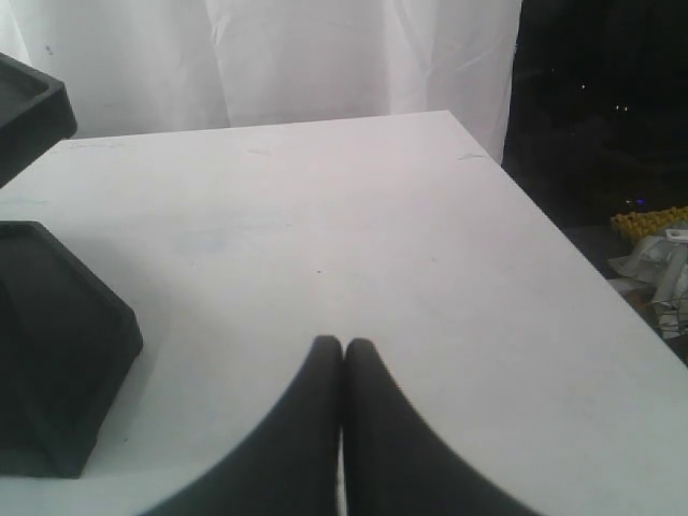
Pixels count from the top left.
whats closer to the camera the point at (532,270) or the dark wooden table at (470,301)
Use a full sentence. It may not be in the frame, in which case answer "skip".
skip
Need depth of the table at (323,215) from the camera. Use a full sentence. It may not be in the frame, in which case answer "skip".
Seen from the camera, the table at (323,215) lies at a depth of 503 millimetres.
